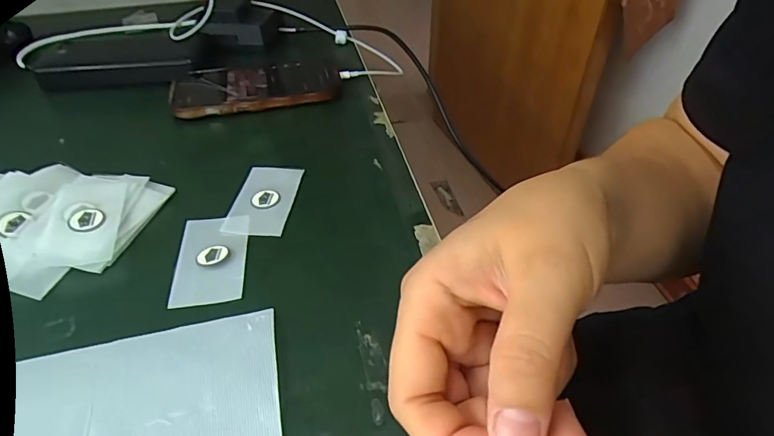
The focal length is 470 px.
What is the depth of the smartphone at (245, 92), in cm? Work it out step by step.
Opposite edges: (169, 100), (341, 79)
True size parallel to the image plane ≈ 16.4 cm
Size in the image = √((341 - 169)² + (100 - 79)²) = 173 px
Depth = focal length · true size / size in the image = 470 · 16.4 / 173 = 44.6 cm
